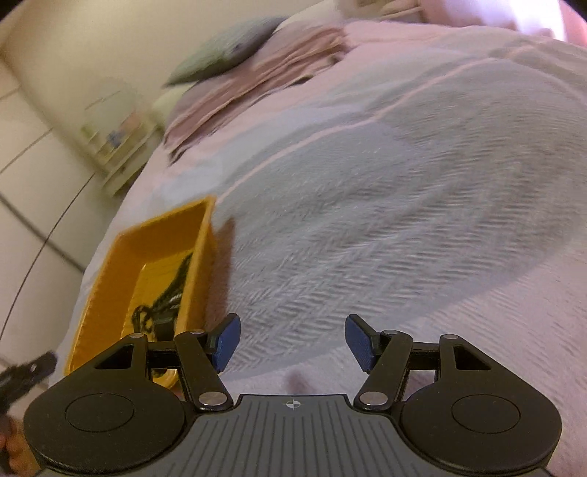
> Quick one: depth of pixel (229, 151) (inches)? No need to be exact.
~23 inches
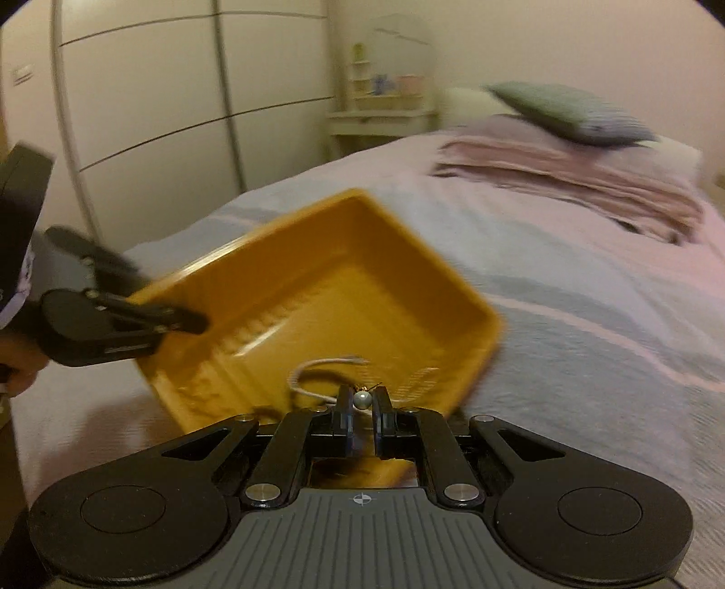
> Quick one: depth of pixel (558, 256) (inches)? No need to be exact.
~17 inches
